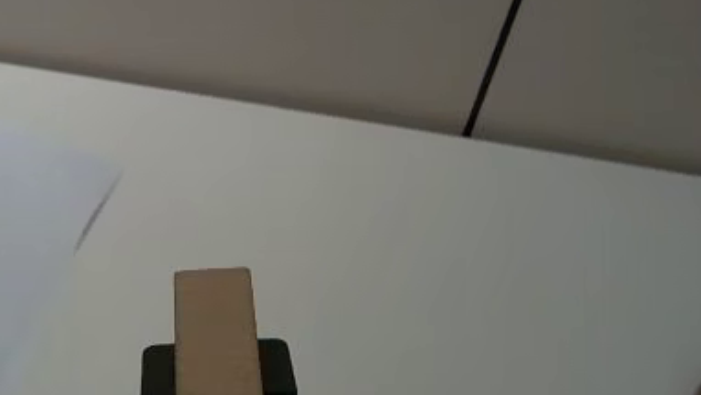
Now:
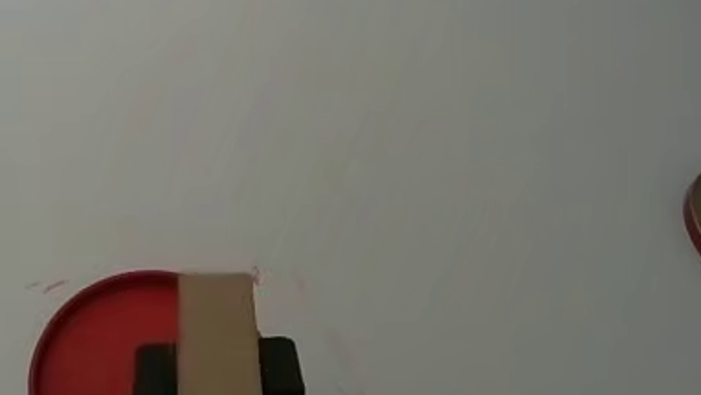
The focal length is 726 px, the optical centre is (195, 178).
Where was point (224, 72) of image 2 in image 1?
[285, 285]
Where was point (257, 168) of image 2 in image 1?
[316, 374]
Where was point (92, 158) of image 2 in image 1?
hidden
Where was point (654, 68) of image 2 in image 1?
[661, 271]
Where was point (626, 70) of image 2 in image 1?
[636, 273]
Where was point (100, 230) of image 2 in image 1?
out of view
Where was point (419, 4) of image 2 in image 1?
[450, 215]
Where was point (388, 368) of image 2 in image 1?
out of view
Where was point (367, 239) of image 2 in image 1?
out of view
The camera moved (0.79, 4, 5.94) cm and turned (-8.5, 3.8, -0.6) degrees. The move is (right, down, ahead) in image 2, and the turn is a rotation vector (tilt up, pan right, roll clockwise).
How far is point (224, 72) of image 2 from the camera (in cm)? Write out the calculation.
Match in image 1: (285, 285)
Lens distortion: small
Without the rotation = (285, 285) rotated by (8.5, -3.8, 0.6) degrees = (235, 177)
Shift in y = 177 - 72 = 105 px
Pixels from centre = 177 - 178 = -1 px
Depth = (focal length · move down - pixels from centre · move ahead) / shift = (726 · 4 - (-1) · 5.94) / 105 = (2904 - (-5.94)) / 105 = 2909.94 / 105 = 27.7 cm
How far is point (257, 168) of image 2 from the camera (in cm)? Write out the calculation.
Match in image 1: (316, 374)
Lens distortion: small
Without the rotation = (316, 374) rotated by (8.5, -3.8, 0.6) degrees = (263, 262)
Shift in y = 262 - 168 = 94 px
Pixels from centre = 262 - 178 = 84 px
Depth = (focal length · move down - pixels from centre · move ahead) / shift = (726 · 4 - 84 · 5.94) / 94 = (2904 - 498.96) / 94 = 2405.04 / 94 = 25.6 cm
